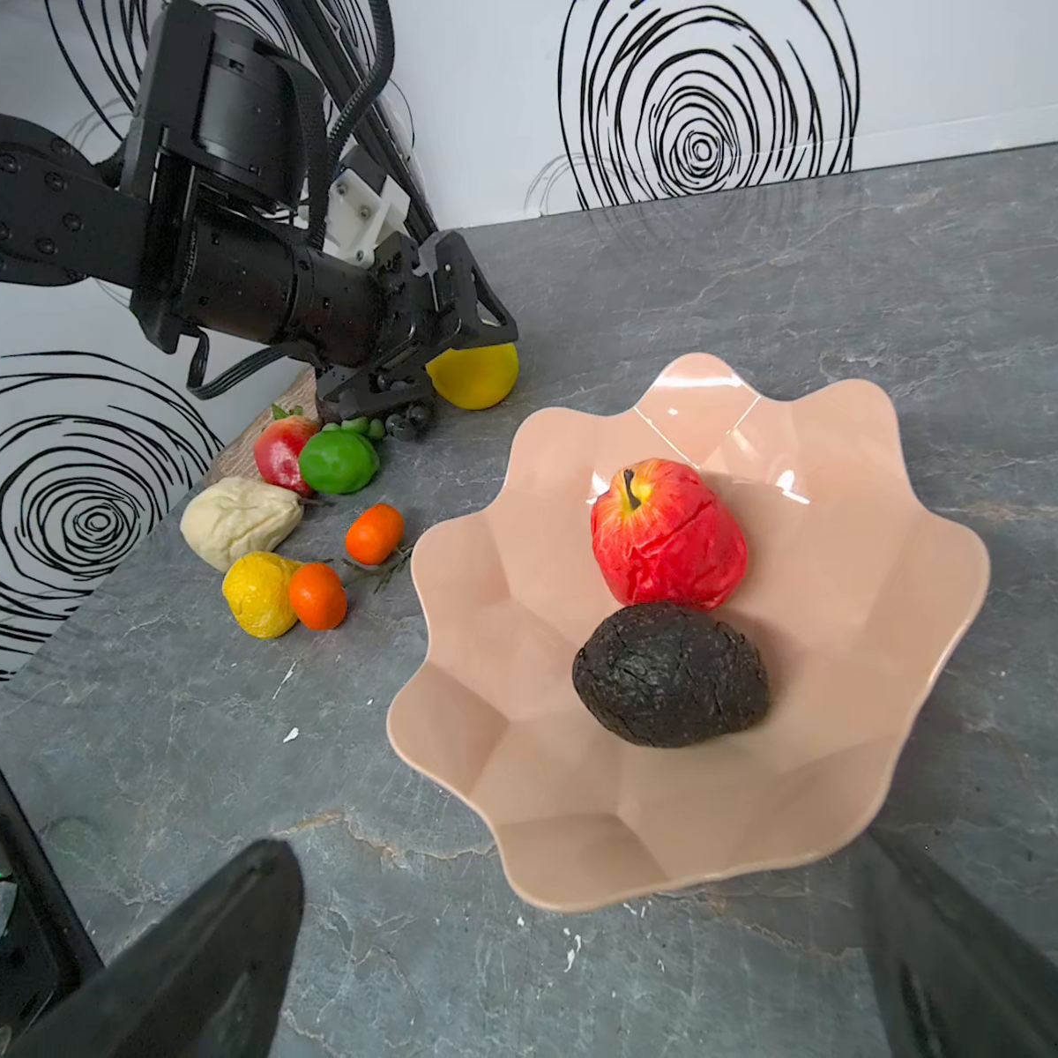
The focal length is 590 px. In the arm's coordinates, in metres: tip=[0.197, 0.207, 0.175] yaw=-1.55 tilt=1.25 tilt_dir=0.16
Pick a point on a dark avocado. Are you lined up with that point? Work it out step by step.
Dark avocado: at (670, 676)
Spot straight below the gripper: (756, 1000)
Error right in the image ≈ -0.003 m
Error up in the image ≈ 0.089 m
Image right, in the arm's axes = (cos(yaw), sin(yaw)) = (cos(-1.55), sin(-1.55)) = (0.021, -1.000)
Image up, in the arm's axes = (-sin(yaw), cos(yaw)) = (1.000, 0.021)
Move = error right × image right + error up × image up = -0.003 × (0.021, -1.000) + 0.089 × (1.000, 0.021) = (0.089, 0.005) m
New position = tip + move = (0.197, 0.207) + (0.089, 0.005) = (0.286, 0.212) m
Length of the move = √(0.089² + 0.005²) = 0.089 m
Lined up (within 0.02 m)? 0.089 ≥ 0.02, so no
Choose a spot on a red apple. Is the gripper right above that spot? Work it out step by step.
Red apple: at (666, 535)
Spot straight below the gripper: (756, 1000)
Error right in the image ≈ 0.005 m (measured parallel to the ground, though from here the point appears left of the landing spot)
Error up in the image ≈ 0.146 m
Image right, in the arm's axes = (cos(yaw), sin(yaw)) = (cos(-1.55), sin(-1.55)) = (0.021, -1.000)
Image up, in the arm's axes = (-sin(yaw), cos(yaw)) = (1.000, 0.021)
Move = error right × image right + error up × image up = 0.005 × (0.021, -1.000) + 0.146 × (1.000, 0.021) = (0.146, -0.002) m
New position = tip + move = (0.197, 0.207) + (0.146, -0.002) = (0.343, 0.205) m
Length of the move = √(0.146² + (-0.002)²) = 0.146 m
Lined up (within 0.02 m)? 0.146 ≥ 0.02, so no
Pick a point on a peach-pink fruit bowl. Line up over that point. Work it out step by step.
Peach-pink fruit bowl: at (846, 566)
Spot straight below the gripper: (756, 1000)
Error right in the image ≈ 0.075 m
Error up in the image ≈ 0.137 m
Image right, in the arm's axes = (cos(yaw), sin(yaw)) = (cos(-1.55), sin(-1.55)) = (0.021, -1.000)
Image up, in the arm's axes = (-sin(yaw), cos(yaw)) = (1.000, 0.021)
Move = error right × image right + error up × image up = 0.075 × (0.021, -1.000) + 0.137 × (1.000, 0.021) = (0.139, -0.072) m
New position = tip + move = (0.197, 0.207) + (0.139, -0.072) = (0.336, 0.135) m
Length of the move = √(0.139² + (-0.072)²) = 0.157 m
Lined up before moving (within 0.02 m)? 0.157 ≥ 0.02, so no
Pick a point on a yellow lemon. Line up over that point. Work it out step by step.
Yellow lemon: at (476, 376)
Spot straight below the gripper: (756, 1000)
Error right in the image ≈ -0.131 m
Error up in the image ≈ 0.378 m
Image right, in the arm's axes = (cos(yaw), sin(yaw)) = (cos(-1.55), sin(-1.55)) = (0.021, -1.000)
Image up, in the arm's axes = (-sin(yaw), cos(yaw)) = (1.000, 0.021)
Move = error right × image right + error up × image up = -0.131 × (0.021, -1.000) + 0.378 × (1.000, 0.021) = (0.375, 0.139) m
New position = tip + move = (0.197, 0.207) + (0.375, 0.139) = (0.572, 0.346) m
Length of the move = √(0.375² + 0.139²) = 0.400 m
Lined up before moving (within 0.02 m)? 0.400 ≥ 0.02, so no
